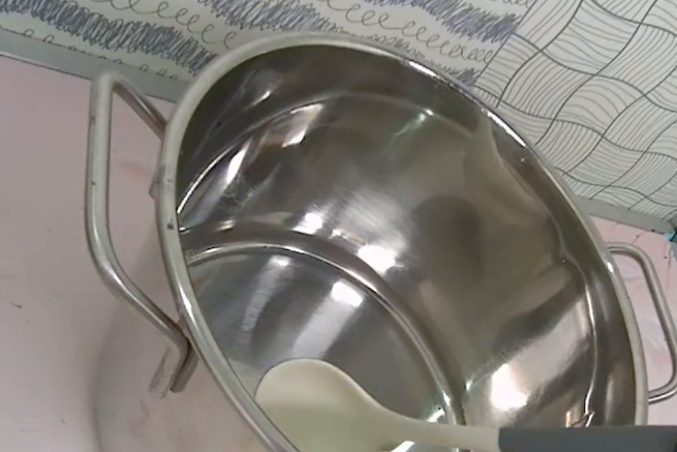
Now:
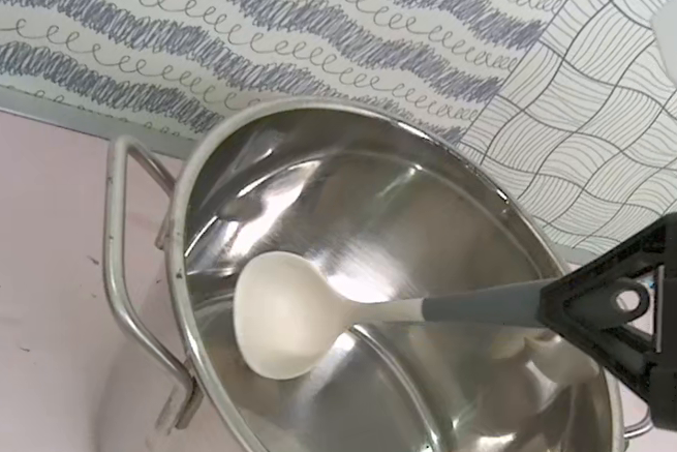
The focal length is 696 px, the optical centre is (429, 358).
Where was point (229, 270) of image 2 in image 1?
[228, 223]
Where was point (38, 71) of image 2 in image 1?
[25, 8]
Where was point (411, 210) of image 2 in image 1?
[422, 158]
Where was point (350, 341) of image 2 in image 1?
[358, 297]
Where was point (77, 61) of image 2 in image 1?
out of view
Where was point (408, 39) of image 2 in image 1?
out of view
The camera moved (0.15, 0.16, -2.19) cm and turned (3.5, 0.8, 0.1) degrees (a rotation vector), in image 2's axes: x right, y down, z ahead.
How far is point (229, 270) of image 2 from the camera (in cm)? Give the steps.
Same point in image 1: (228, 223)
Lens distortion: small, but non-square pixels can throw off triangulation
Estimated depth: about 47.1 cm
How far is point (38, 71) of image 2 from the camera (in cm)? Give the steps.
Same point in image 1: (25, 8)
Lens distortion: small, but non-square pixels can throw off triangulation
Estimated depth: about 49.2 cm
